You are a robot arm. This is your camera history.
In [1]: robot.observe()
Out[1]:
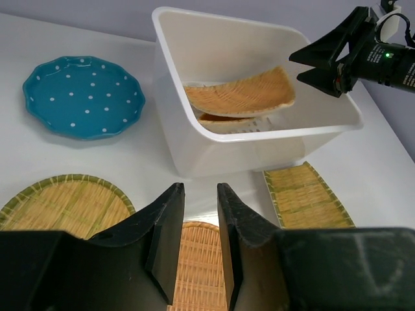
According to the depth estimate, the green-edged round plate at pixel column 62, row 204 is 35.1 cm from the camera.
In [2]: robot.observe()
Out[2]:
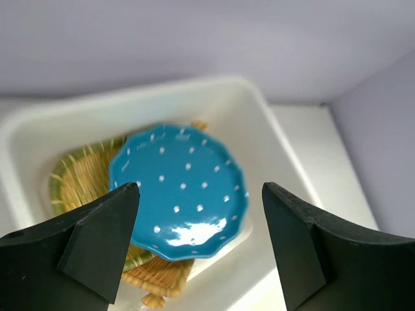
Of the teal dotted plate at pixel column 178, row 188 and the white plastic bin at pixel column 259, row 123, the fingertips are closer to the teal dotted plate.
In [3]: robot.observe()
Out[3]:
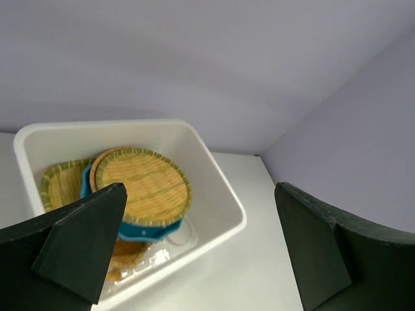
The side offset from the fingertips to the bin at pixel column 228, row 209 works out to 4.6 cm to the right.
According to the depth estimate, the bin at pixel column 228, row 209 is 52.6 cm from the camera.
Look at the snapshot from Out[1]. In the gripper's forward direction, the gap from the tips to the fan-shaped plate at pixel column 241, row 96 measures 33.4 cm.
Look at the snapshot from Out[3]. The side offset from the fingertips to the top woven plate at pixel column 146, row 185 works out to 11.6 cm to the left.
